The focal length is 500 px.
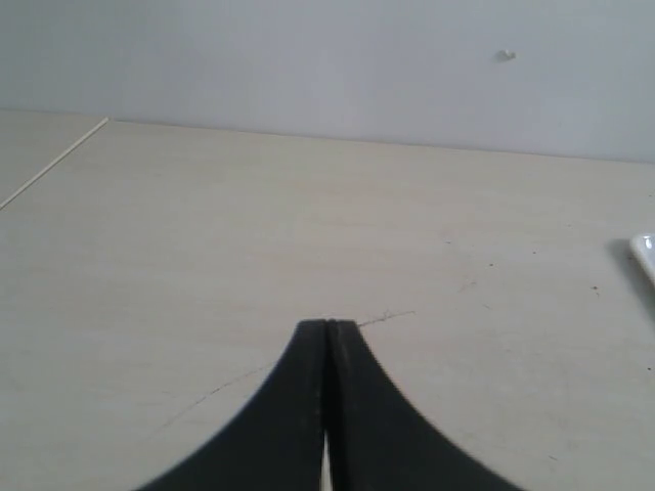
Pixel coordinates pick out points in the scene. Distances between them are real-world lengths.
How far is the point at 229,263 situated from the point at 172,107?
32.8 cm

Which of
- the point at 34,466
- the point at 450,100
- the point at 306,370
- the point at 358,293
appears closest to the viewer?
the point at 306,370

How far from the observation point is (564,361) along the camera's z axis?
1.199 ft

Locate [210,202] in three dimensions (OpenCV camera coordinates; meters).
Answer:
(-0.122, -0.022, 0.532)

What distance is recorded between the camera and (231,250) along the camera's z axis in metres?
0.46

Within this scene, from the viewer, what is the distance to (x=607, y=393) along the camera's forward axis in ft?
1.12

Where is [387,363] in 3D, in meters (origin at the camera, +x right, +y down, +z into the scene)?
(0.043, 0.100, 0.355)

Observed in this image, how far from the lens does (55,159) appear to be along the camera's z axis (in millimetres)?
601

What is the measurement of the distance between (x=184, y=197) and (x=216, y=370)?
244 mm

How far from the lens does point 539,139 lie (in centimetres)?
66.5

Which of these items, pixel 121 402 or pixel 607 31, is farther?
pixel 607 31

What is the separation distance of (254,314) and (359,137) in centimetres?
36.2

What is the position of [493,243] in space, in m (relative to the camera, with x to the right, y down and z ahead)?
(0.163, 0.021, 0.489)

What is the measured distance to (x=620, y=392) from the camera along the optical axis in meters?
0.34

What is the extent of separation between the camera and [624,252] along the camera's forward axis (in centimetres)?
48.7

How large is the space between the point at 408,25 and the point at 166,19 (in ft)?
0.96

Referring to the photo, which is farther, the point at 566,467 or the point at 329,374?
the point at 566,467

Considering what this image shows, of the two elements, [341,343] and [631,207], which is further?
[631,207]

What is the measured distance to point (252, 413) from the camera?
0.254 ft

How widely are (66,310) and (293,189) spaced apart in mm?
261

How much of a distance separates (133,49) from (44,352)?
0.42 metres

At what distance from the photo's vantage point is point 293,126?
2.241ft

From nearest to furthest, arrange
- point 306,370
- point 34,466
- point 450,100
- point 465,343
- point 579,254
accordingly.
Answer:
1. point 306,370
2. point 34,466
3. point 465,343
4. point 579,254
5. point 450,100
